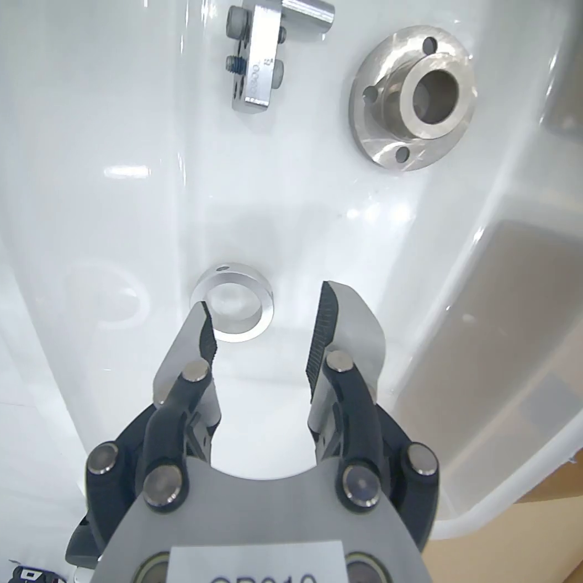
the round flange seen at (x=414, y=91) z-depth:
4.4 inches
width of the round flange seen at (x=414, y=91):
2.5 inches
